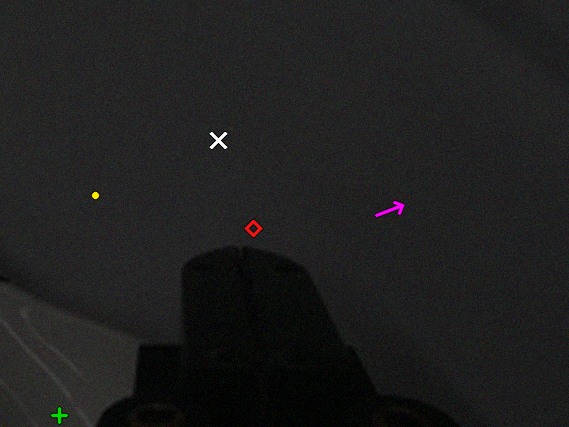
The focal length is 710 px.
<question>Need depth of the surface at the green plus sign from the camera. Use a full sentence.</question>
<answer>Looking through the camera, the surface at the green plus sign is about 10 cm away.</answer>
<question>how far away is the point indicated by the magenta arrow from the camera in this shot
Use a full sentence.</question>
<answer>The distance between the lens and the point indicated by the magenta arrow is 14 cm.</answer>
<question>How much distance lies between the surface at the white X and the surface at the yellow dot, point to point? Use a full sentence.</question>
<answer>Between the surface at the white X and the surface at the yellow dot, the distance is 3 cm.</answer>
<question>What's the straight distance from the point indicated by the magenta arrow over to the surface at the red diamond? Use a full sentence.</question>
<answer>As the crow flies, the point indicated by the magenta arrow to the surface at the red diamond is 3 cm.</answer>
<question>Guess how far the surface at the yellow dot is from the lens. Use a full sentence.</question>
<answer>Judging by eye, the surface at the yellow dot is 15 cm from the camera.</answer>
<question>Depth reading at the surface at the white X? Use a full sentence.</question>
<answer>The surface at the white X sits 15 cm from the camera.</answer>
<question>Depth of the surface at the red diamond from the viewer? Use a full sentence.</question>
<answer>Relative to the camera, the surface at the red diamond sits at a depth of 14 cm.</answer>
